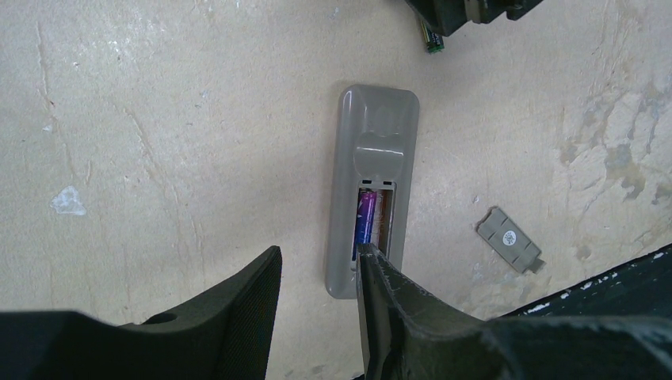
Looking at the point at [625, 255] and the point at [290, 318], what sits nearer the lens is the point at [290, 318].
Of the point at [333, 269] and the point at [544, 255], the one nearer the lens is the point at [333, 269].
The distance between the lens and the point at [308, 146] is two hundred twelve millimetres.
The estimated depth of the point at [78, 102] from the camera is one hundred eighty-four millimetres.
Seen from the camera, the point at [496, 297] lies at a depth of two hundred fifty-six millimetres.
